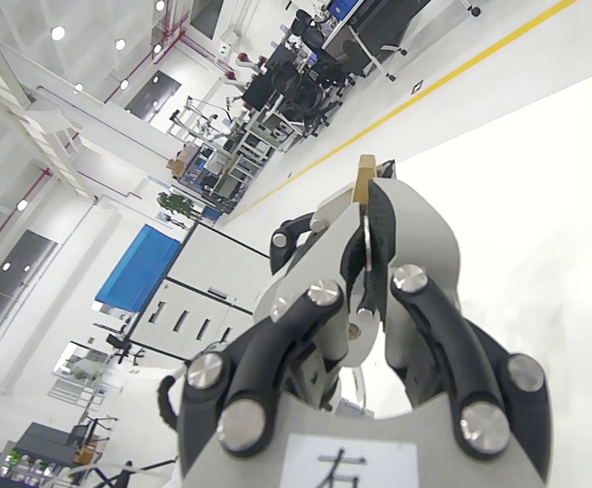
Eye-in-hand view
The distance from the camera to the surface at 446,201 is 421 mm.
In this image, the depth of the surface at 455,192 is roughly 413 mm.
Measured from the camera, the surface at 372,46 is 2645 mm away.
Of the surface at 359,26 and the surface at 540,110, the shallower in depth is the surface at 540,110.
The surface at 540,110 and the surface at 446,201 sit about 158 mm from each other.
